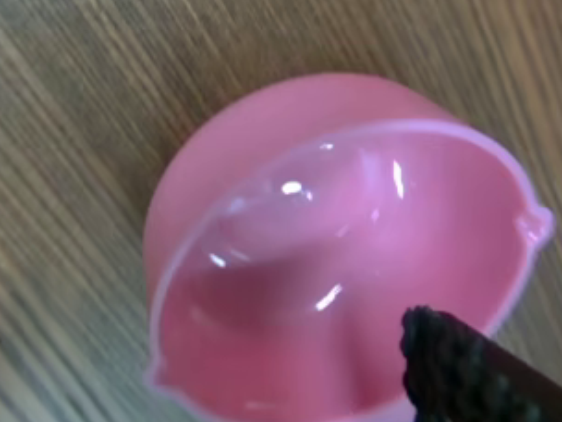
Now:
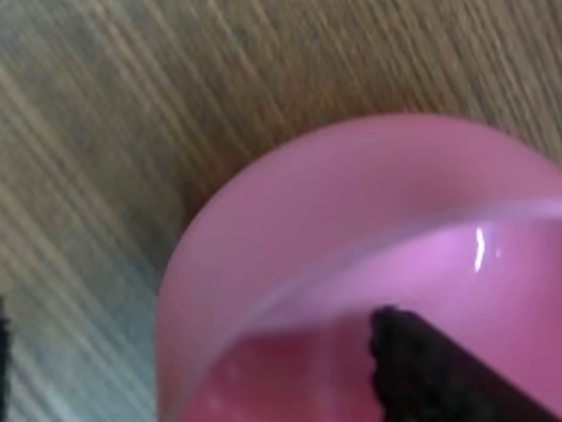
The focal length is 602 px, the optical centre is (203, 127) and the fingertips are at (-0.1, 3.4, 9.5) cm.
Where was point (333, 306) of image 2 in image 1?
[288, 239]
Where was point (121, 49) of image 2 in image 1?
[109, 33]
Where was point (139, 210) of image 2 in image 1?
[126, 166]
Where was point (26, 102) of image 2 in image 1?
[34, 77]
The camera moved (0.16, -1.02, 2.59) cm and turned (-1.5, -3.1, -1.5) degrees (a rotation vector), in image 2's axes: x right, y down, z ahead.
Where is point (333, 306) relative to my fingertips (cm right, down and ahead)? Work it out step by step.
Match in image 1: (288, 239)
Lens distortion: small
Corrected for the turn = (288, 239) rotated by (1.5, 3.1, 1.5) degrees = (318, 226)
Disparity in y = 226 − 306 = -80 px
Pixels from centre = 226 − 127 = 99 px
Depth = (focal length × move down − pixels from centre × move ahead) ÷ disparity = (602 × (-1.02) − 99 × 2.59) ÷ (-80) = (-614.04 − 256.41) ÷ (-80) = -870.45 ÷ (-80) = 10.9 cm
Right of the camera = (x − centre x) × depth ÷ focal length = (333 − 203) × 10.9 ÷ 602 = 2.4 cm
Down from the camera = (y − centre y) × depth ÷ focal length = (306 − 127) × 10.9 ÷ 602 = 3.2 cm
Offset = (right, down, depth) − fingertips = (2.4, 3.2, 10.9) − (-0.1, 3.4, 9.5) = (2.5, -0.2, 1.4) cm
Is that point where the fingertips would close? maybe
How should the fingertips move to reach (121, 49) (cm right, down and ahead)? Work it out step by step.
Match in image 1: (109, 33)
Lens distortion: small
Corrected for the turn = (109, 33) rotated by (1.5, 3.1, 1.5) degrees = (144, 15)
Disparity in y = 15 − 49 = -34 px
Pixels from centre = 15 − 127 = -112 px
Depth = (focal length × move down − pixels from centre × move ahead) ÷ disparity = (602 × (-1.02) − (-112) × 2.59) ÷ (-34) = (-614.04 − (-290.08)) ÷ (-34) = -323.96 ÷ (-34) = 9.5 cm
Right of the camera = (x − centre x) × depth ÷ focal length = (121 − 203) × 9.5 ÷ 602 = -1.3 cm
Down from the camera = (y − centre y) × depth ÷ focal length = (49 − 127) × 9.5 ÷ 602 = -1.2 cm
Offset = (right, down, depth) − fingertips = (-1.3, -1.2, 9.5) − (-0.1, 3.4, 9.5) = (-1.2, -4.6, 0.0) cm
Is that point where the fingertips would close? no
